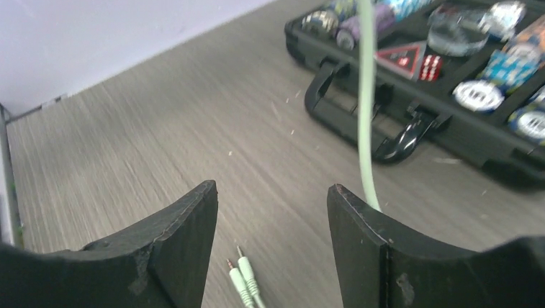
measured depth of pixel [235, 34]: 516 mm
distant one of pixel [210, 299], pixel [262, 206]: pixel [262, 206]
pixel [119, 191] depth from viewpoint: 333 mm
